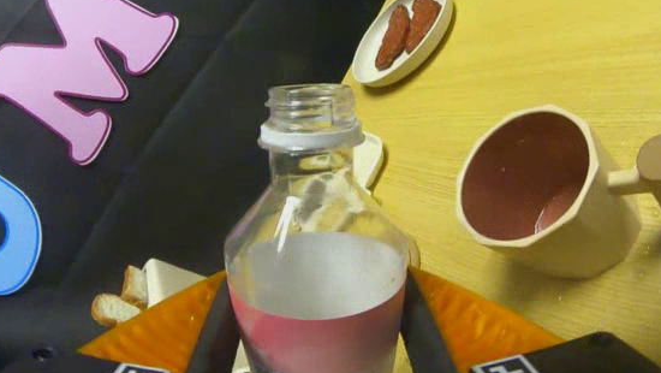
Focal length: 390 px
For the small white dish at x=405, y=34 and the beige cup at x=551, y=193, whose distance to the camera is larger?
Of the pair the small white dish at x=405, y=34 and the beige cup at x=551, y=193, the one farther out is the small white dish.
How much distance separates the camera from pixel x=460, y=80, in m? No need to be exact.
The range from the camera to pixel x=460, y=80 is 0.43m.
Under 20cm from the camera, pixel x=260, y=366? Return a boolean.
true
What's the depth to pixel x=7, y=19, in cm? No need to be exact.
The camera is separated from pixel x=7, y=19 by 49cm.
